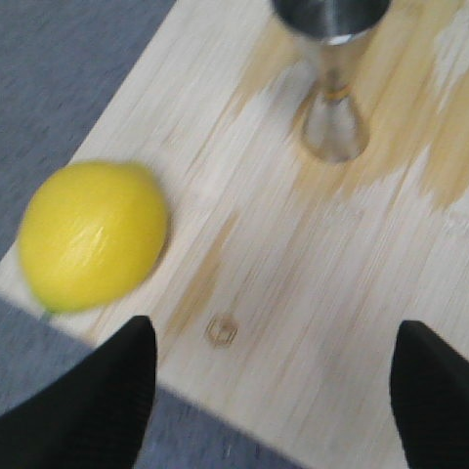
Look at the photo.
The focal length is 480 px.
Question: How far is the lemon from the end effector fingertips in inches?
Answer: 5.1 inches

